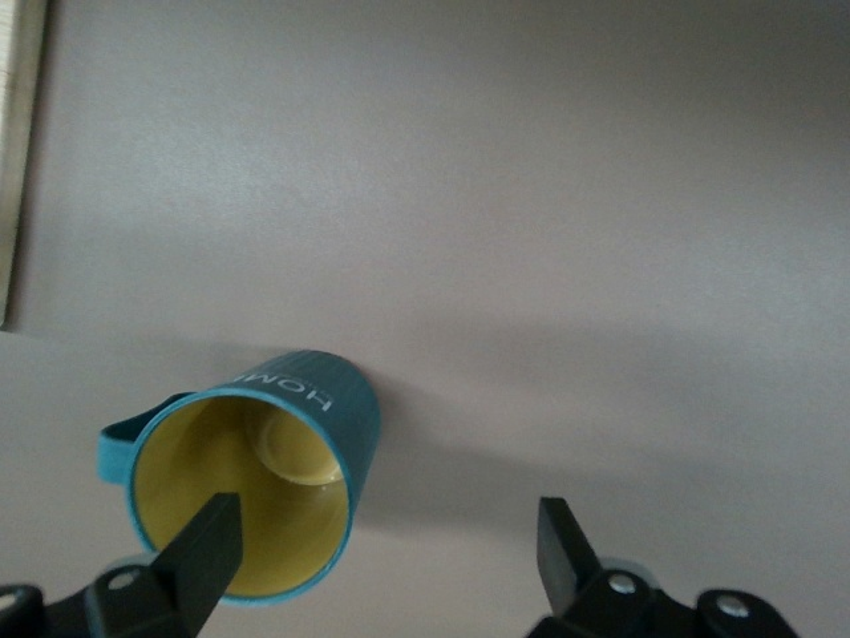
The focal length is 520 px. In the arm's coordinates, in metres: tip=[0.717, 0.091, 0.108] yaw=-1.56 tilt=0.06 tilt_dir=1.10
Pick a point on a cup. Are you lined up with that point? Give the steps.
Cup: at (282, 435)
Spot straight below the gripper: (416, 414)
Offset right in the image ≈ -0.073 m
Offset up in the image ≈ -0.011 m
Image right, in the arm's axes = (cos(yaw), sin(yaw)) = (cos(-1.56), sin(-1.56)) = (0.011, -1.000)
Image up, in the arm's axes = (-sin(yaw), cos(yaw)) = (1.000, 0.011)
Move = offset right * image right + offset up * image up = -0.073 * (0.011, -1.000) + (-0.011) * (1.000, 0.011) = (-0.012, 0.073) m
New position = tip + move = (0.717, 0.091) + (-0.012, 0.073) = (0.705, 0.164) m
Length of the move = sqrt((-0.012)^2 + 0.073^2) = 0.074 m
Lined up (within 0.02 m)? 0.074 >= 0.02, so no
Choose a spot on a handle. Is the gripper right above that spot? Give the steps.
Handle: at (116, 441)
Spot straight below the gripper: (416, 414)
Offset right in the image ≈ -0.112 m
Offset up in the image ≈ 0.012 m (measured parallel to the ground, though from here the point appears below the landing spot)
Image right, in the arm's axes = (cos(yaw), sin(yaw)) = (cos(-1.56), sin(-1.56)) = (0.011, -1.000)
Image up, in the arm's axes = (-sin(yaw), cos(yaw)) = (1.000, 0.011)
Move = offset right * image right + offset up * image up = -0.112 * (0.011, -1.000) + 0.012 * (1.000, 0.011) = (0.011, 0.112) m
New position = tip + move = (0.717, 0.091) + (0.011, 0.112) = (0.728, 0.203) m
Length of the move = sqrt(0.011^2 + 0.112^2) = 0.113 m
Lined up (within 0.02 m)? 0.113 >= 0.02, so no
